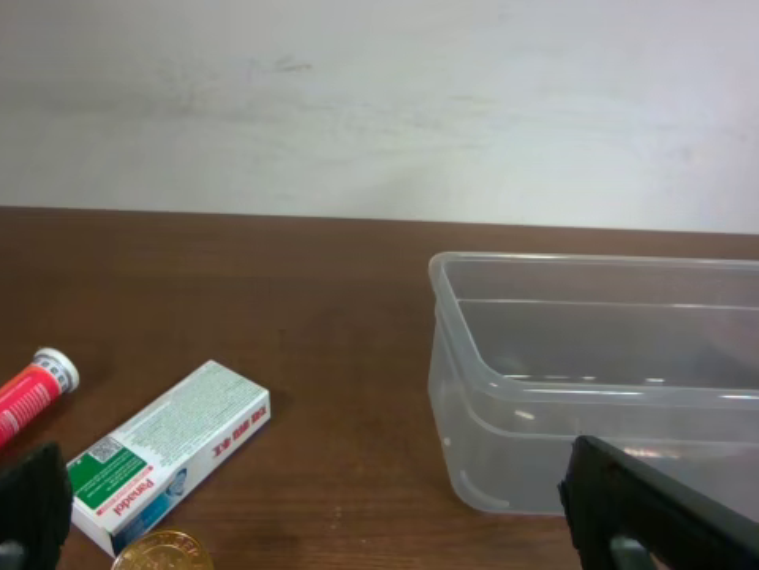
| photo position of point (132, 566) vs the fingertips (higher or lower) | Lower. |
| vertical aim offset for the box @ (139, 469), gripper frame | 0.131 m down. |
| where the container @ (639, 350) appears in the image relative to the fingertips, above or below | Above. |
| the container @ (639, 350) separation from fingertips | 0.351 m. |
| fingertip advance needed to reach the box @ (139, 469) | 0.127 m. |
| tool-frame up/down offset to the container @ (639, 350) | 0.129 m down. |
